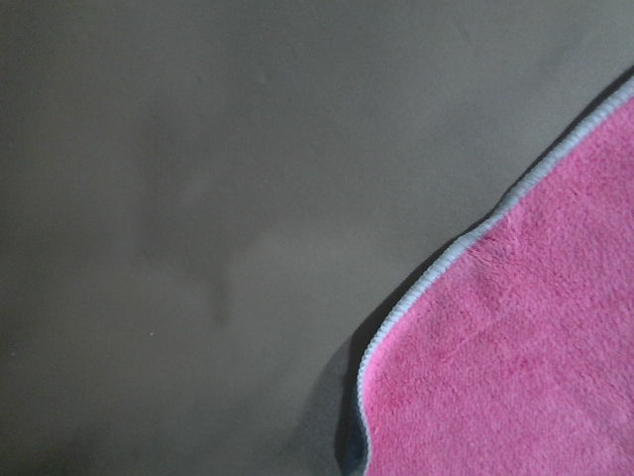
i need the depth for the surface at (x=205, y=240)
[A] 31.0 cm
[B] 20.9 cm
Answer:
B
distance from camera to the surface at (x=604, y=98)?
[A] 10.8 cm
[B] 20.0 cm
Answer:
B
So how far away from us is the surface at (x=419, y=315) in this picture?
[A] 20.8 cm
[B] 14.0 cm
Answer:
A
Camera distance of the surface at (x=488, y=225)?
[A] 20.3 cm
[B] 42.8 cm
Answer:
A
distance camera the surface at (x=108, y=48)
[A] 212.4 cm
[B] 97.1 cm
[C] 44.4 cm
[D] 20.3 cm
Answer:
D
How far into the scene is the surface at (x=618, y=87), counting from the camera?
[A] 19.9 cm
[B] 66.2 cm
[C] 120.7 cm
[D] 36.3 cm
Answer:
A
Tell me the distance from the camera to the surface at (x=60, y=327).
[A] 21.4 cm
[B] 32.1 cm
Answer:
A
